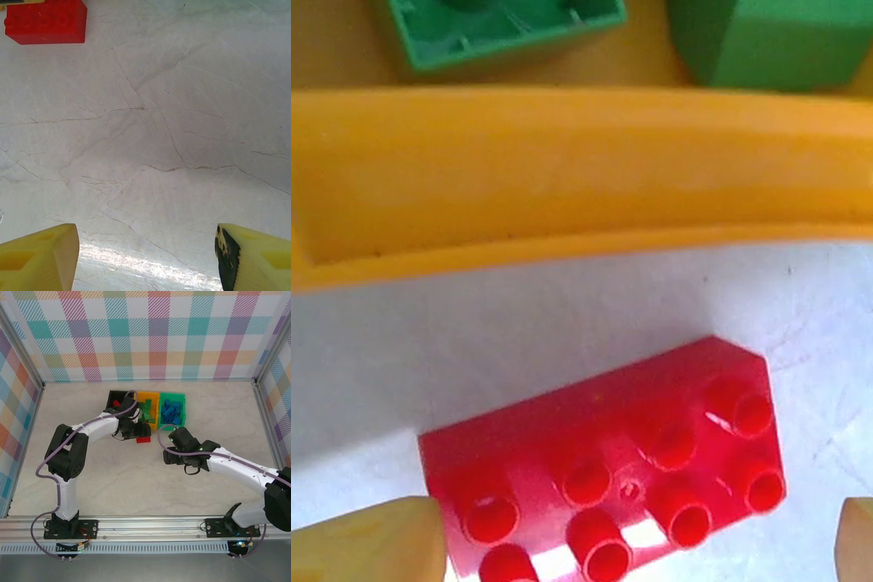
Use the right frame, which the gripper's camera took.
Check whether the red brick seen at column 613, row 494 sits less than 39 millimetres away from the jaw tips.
yes
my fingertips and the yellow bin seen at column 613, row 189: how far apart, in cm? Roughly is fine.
5
